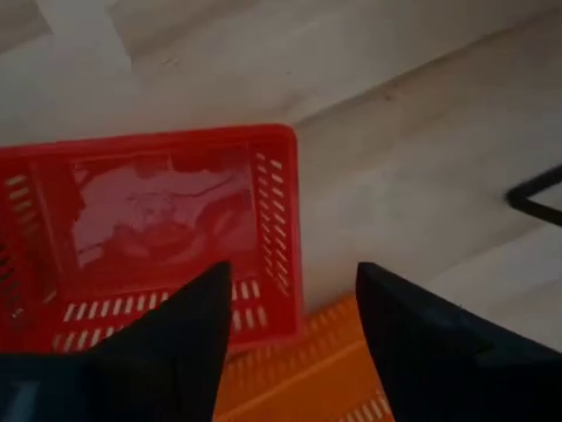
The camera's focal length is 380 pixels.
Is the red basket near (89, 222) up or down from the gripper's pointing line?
Down
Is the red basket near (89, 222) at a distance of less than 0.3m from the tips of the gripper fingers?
Yes
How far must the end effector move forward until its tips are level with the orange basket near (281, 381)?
7.7cm
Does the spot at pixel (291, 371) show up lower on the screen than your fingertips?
Yes
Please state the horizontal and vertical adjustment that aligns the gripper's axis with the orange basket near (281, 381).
Left 0.1cm / down 11.1cm
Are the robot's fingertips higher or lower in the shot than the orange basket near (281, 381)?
Higher
